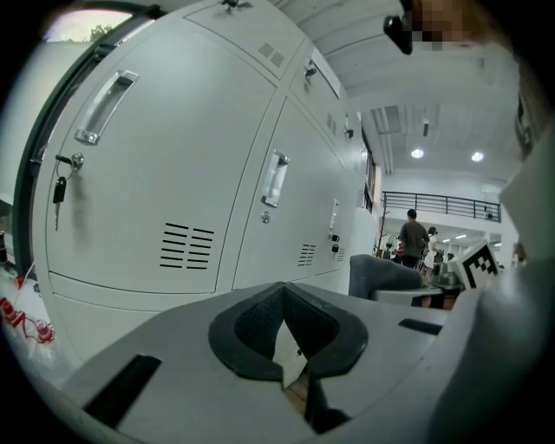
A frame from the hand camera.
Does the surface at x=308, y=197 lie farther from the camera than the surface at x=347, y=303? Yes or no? yes
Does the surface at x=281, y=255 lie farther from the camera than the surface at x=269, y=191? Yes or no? yes
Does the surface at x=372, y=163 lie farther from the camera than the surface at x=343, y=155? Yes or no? yes
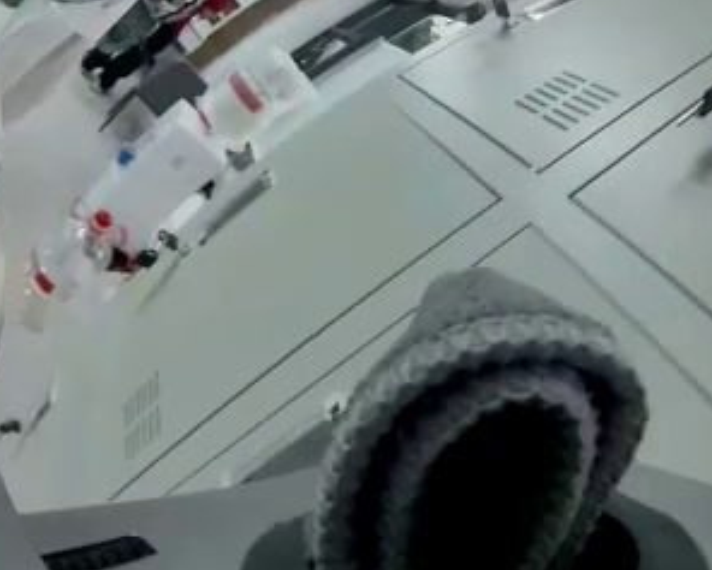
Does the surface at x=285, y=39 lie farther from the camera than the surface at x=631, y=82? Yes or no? yes
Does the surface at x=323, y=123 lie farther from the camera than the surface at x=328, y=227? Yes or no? yes
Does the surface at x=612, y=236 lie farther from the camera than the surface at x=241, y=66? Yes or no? no
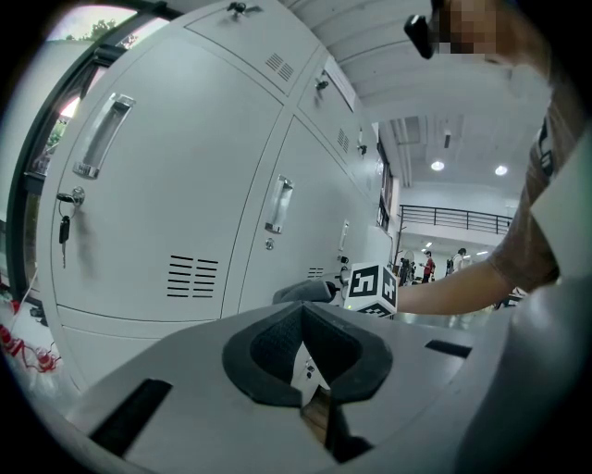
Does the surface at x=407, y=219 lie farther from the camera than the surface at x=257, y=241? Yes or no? yes
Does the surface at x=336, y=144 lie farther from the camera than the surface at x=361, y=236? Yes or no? no
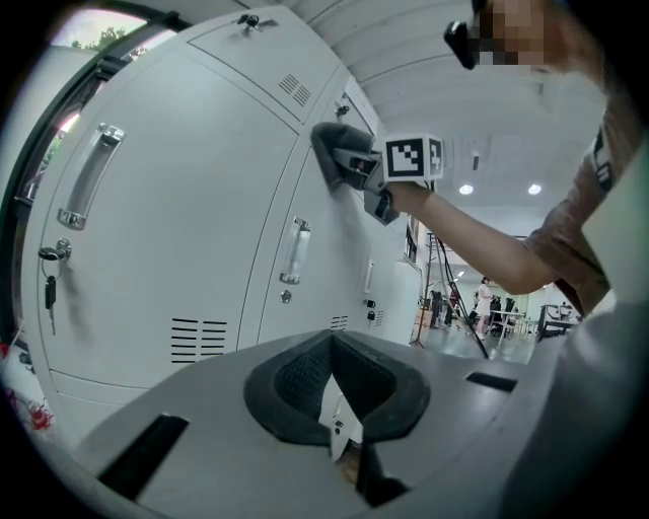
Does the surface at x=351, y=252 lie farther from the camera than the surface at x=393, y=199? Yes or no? yes
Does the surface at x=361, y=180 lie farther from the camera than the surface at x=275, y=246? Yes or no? yes
